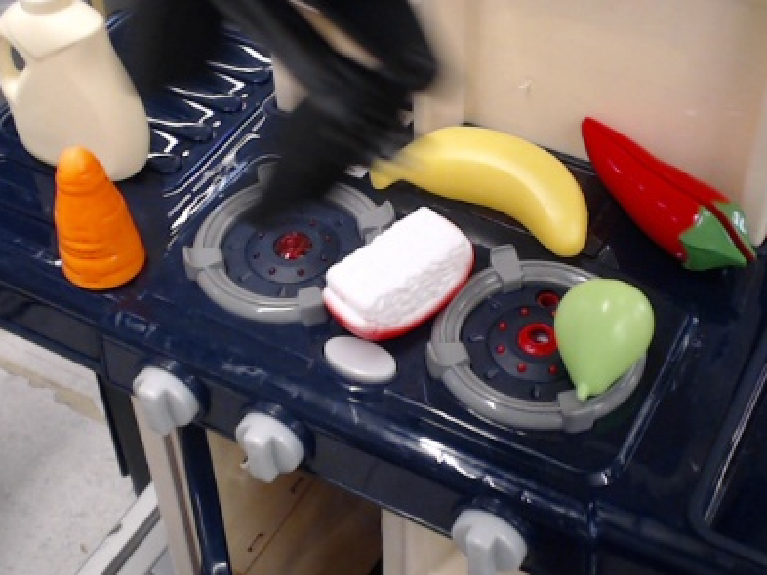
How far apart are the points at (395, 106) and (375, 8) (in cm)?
2.3
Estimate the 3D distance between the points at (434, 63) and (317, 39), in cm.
3.4
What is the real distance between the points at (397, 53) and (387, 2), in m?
0.02
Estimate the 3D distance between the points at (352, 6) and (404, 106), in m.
0.03
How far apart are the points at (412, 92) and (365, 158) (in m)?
0.03
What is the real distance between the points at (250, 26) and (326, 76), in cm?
2.6
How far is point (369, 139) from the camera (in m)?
0.27
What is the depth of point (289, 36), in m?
0.28
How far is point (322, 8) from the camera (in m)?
0.26
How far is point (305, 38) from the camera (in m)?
0.28
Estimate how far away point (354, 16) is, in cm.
26.1
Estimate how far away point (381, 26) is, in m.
0.26
